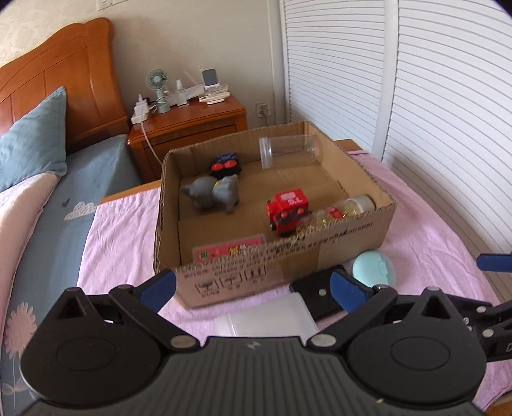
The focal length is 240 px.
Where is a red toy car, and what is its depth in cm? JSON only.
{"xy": [287, 208], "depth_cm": 27.7}
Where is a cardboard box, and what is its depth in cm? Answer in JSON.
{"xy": [335, 178], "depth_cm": 34.7}
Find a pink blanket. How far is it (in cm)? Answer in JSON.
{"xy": [118, 253], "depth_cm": 31.0}
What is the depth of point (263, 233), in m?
0.288
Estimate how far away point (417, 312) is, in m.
0.065
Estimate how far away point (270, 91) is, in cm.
121.3
